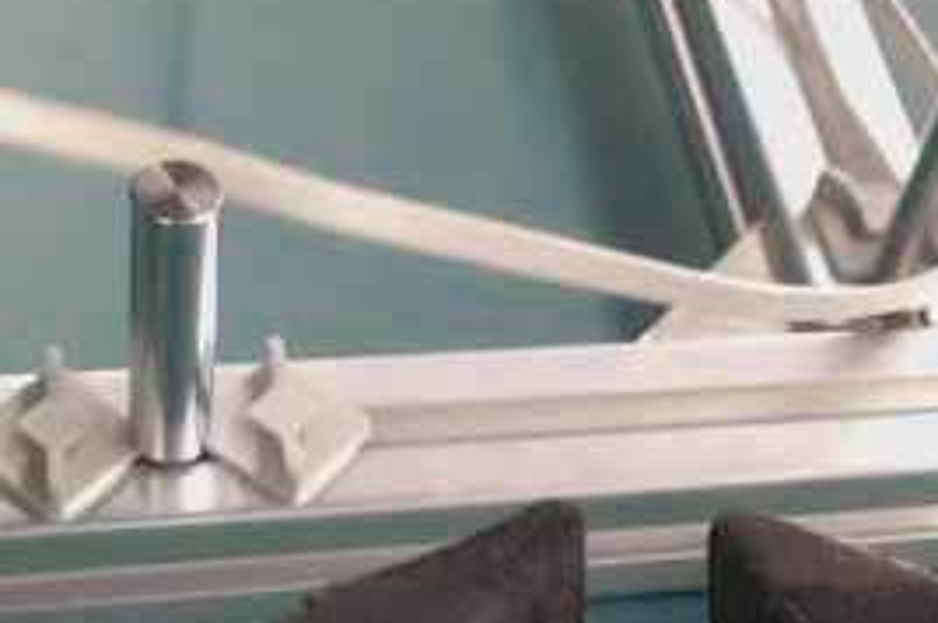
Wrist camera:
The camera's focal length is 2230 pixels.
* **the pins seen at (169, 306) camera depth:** 304 mm
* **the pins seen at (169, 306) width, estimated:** 12 mm
